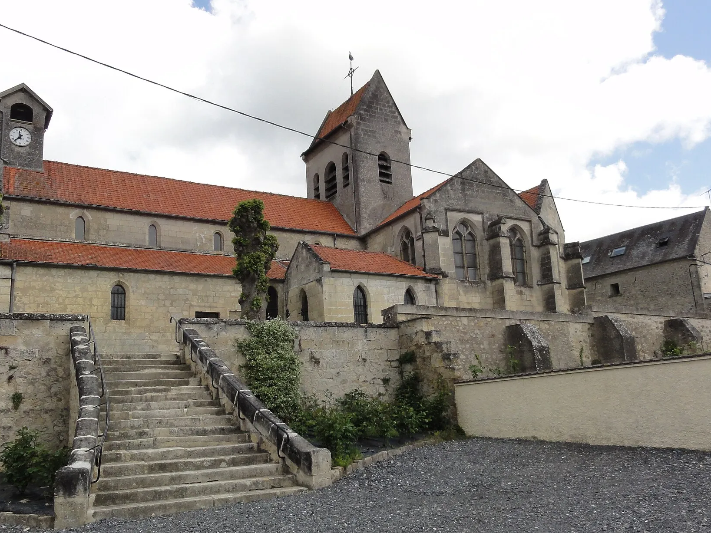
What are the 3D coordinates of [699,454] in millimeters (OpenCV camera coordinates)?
(5180, 2844, 9047)

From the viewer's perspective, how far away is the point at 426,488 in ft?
27.6

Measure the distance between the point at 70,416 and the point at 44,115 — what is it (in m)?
17.5

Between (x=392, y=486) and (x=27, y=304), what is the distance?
47.4ft

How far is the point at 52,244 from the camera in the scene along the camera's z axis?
20.5 meters

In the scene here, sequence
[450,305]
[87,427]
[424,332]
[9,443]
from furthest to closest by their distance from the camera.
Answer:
[450,305] > [424,332] > [9,443] > [87,427]

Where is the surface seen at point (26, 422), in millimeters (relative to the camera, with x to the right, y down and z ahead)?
(-6165, 2935, 10770)

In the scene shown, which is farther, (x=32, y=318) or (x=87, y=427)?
(x=32, y=318)

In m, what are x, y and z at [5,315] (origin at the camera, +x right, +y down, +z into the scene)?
(-6.68, 0.93, 11.04)

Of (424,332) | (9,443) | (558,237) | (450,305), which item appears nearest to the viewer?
(9,443)

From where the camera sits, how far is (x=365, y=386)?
14584mm

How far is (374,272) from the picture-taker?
2105cm

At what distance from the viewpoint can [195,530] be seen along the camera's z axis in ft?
21.6

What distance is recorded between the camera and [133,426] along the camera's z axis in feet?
31.6

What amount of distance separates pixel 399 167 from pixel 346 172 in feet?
9.42

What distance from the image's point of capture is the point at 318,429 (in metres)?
11.2

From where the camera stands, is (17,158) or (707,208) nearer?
(17,158)

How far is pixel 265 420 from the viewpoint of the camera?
31.4ft

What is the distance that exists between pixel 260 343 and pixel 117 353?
6.56 meters

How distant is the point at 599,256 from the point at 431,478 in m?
34.4

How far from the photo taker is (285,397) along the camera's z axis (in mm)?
12824

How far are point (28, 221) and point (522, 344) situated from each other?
17457 millimetres

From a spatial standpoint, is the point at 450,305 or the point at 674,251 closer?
the point at 450,305
